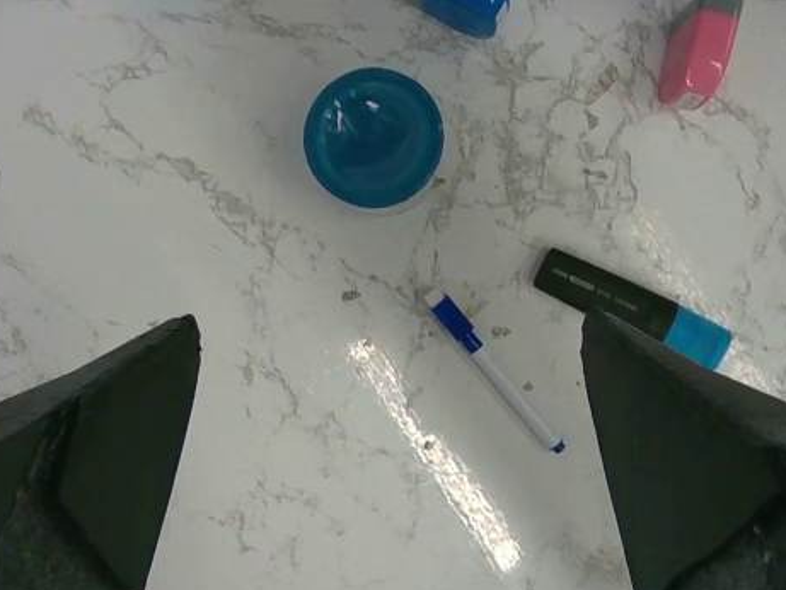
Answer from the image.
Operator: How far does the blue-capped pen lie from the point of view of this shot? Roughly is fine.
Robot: ~37 cm
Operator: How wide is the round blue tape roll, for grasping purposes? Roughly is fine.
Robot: ~6 cm
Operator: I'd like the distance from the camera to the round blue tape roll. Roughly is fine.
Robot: ~30 cm
